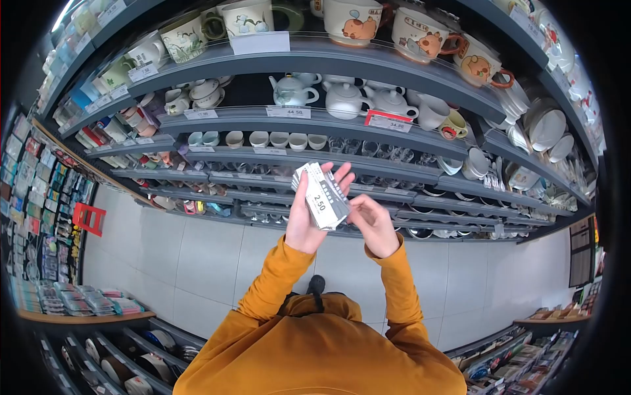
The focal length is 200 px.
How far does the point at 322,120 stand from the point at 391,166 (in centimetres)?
27.7

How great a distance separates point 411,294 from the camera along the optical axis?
32.2 cm

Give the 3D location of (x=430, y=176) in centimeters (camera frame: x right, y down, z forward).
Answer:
(41.9, -8.5, 57.2)

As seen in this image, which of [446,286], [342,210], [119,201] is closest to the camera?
[342,210]

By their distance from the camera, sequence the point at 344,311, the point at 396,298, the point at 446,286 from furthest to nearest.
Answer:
the point at 446,286 > the point at 344,311 > the point at 396,298

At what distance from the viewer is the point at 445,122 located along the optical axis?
374 millimetres

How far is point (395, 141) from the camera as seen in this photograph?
54.1 centimetres

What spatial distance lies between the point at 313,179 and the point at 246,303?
27.8 cm

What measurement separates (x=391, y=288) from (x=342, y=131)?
0.43 meters

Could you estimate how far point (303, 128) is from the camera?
560 millimetres

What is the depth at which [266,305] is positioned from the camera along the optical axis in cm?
35.2

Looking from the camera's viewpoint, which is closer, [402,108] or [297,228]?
[297,228]

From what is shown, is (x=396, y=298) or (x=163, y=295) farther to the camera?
(x=163, y=295)

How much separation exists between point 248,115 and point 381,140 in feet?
1.24

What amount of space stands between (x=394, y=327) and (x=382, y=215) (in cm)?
27.8

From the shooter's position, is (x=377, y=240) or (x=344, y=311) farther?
(x=344, y=311)

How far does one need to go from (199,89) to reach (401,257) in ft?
1.89

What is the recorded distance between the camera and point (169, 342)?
3.490ft

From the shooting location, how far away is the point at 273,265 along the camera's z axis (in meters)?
0.33

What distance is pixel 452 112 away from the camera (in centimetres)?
35.3

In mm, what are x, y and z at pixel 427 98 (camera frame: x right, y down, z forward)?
(290, -243, 362)

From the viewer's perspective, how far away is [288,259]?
0.31m

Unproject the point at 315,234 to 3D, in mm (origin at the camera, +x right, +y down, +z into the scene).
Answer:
(18, 54, 328)
